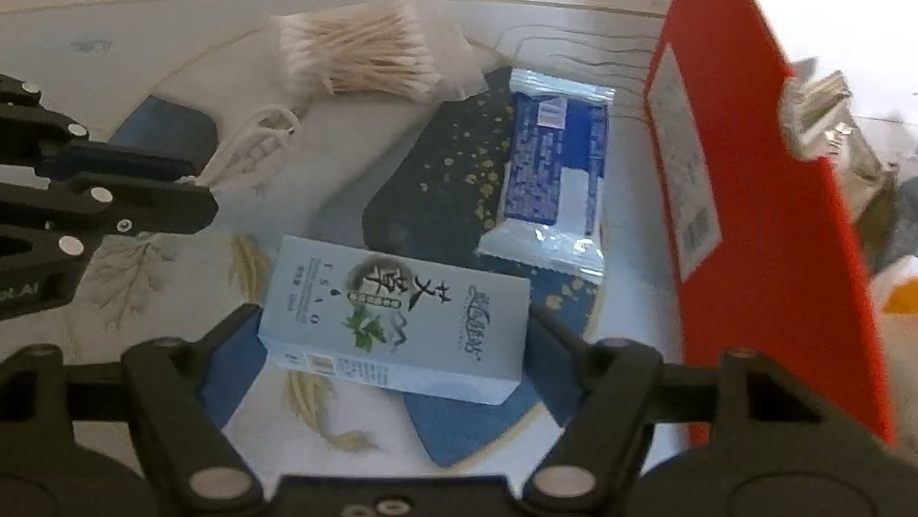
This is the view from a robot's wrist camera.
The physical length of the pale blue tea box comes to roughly 59mm.
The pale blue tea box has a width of 30mm.
